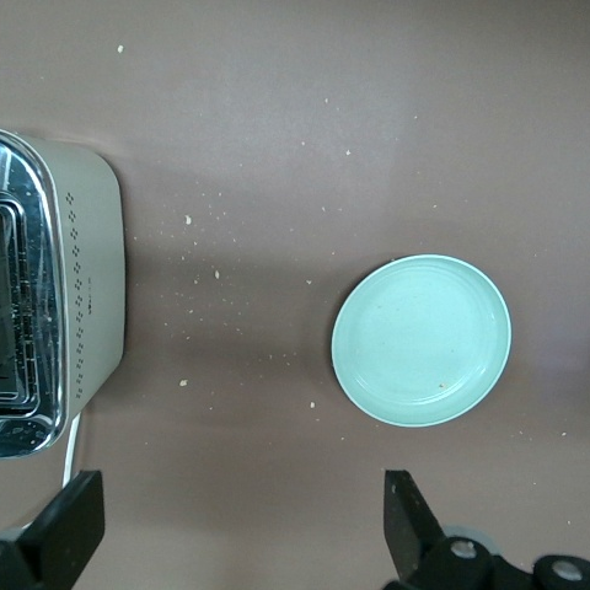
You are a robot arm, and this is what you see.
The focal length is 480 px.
Q: How wide is the blue plate at (x=423, y=331), so I know how far to open the claw? No need to be exact. Say it as you would aloud.
A: Twenty centimetres
